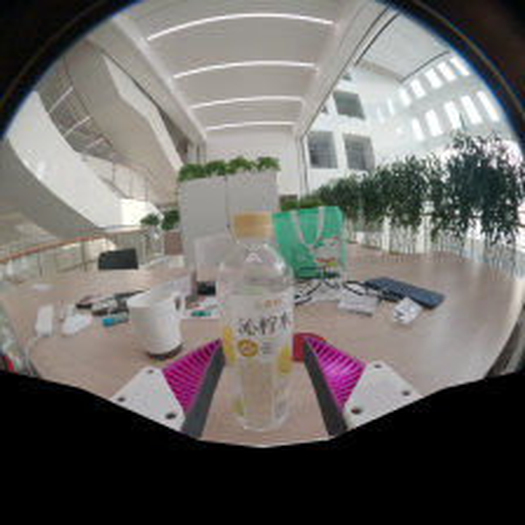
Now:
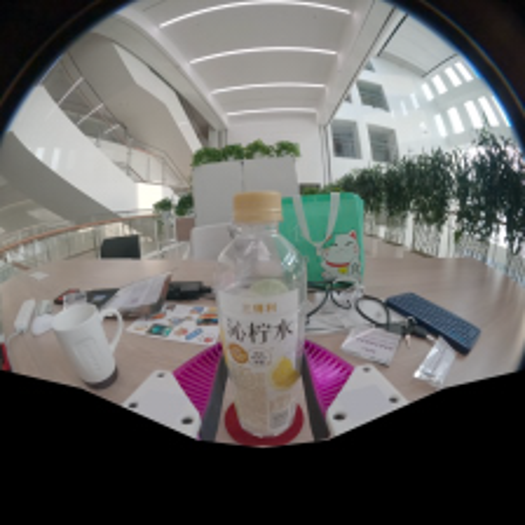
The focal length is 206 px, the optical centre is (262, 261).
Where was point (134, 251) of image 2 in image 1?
[132, 263]
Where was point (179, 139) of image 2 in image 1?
[160, 154]
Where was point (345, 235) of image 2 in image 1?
[330, 237]
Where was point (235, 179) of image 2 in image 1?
[219, 194]
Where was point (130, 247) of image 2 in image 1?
[127, 259]
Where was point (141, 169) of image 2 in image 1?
[125, 186]
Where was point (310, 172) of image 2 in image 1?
[288, 184]
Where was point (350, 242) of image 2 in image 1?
[334, 242]
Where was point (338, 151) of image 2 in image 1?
[314, 162]
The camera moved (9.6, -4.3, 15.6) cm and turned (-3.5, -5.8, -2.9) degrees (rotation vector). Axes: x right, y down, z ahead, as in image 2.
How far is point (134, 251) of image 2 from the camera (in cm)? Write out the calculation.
Same point in image 1: (132, 263)
Lens distortion: too large to triangulate
Estimated depth ≈ 142.6 cm
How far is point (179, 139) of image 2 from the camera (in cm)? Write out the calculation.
Same point in image 1: (160, 154)
Lens distortion: too large to triangulate
Estimated depth ≈ 528.7 cm
